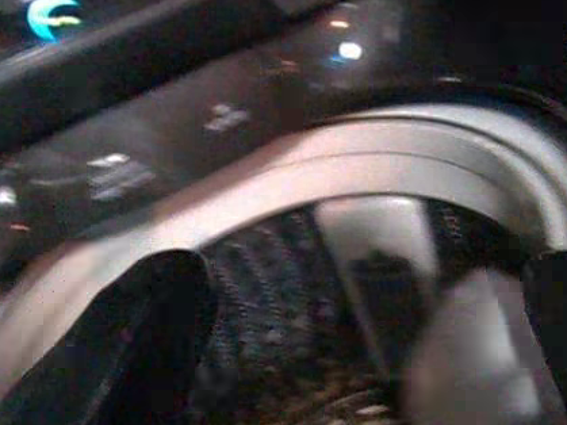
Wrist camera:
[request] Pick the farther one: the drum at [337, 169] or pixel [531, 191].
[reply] The drum at [337, 169].
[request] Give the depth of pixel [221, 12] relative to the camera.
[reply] Approx. 14.0 inches.
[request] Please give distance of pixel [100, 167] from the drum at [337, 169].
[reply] Approx. 7.2 inches.
